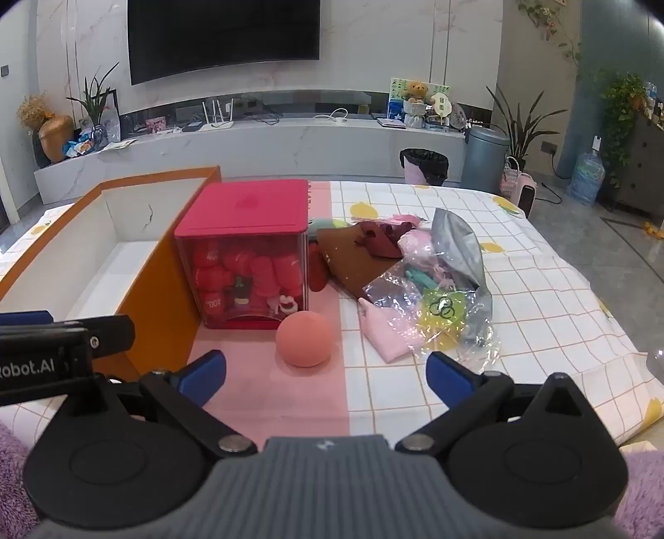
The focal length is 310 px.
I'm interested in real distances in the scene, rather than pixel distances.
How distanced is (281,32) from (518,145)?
1584mm

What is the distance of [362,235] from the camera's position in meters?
0.377

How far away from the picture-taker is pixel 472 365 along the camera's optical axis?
0.272 metres

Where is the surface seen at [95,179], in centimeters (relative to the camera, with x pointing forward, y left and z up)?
(160.9, 157.7, 69.3)

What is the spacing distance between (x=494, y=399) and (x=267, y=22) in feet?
6.189

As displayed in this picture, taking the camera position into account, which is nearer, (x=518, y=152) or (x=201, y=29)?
(x=201, y=29)

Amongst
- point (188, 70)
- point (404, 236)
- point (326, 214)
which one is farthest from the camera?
point (188, 70)

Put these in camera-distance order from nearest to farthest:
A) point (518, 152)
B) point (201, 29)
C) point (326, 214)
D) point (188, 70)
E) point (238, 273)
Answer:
point (238, 273)
point (326, 214)
point (201, 29)
point (188, 70)
point (518, 152)

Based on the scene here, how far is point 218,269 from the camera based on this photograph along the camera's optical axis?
27.7 centimetres

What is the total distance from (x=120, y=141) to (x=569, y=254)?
2.811 meters

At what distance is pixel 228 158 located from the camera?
1632 millimetres

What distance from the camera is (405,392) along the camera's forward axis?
25.6 cm

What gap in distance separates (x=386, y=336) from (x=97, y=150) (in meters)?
2.229

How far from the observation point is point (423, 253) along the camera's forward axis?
33.2cm

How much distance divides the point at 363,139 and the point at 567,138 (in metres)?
1.705

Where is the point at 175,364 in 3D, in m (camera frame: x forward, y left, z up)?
(0.247, 0.134, -0.074)

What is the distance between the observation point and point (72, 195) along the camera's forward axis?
165.0cm

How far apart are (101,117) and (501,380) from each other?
2451 mm

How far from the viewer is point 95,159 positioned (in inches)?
60.08

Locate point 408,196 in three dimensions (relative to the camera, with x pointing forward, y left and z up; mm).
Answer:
(560, -154, 159)

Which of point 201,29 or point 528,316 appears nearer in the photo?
point 528,316

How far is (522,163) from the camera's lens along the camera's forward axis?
5.334ft

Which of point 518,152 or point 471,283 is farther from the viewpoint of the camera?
point 518,152
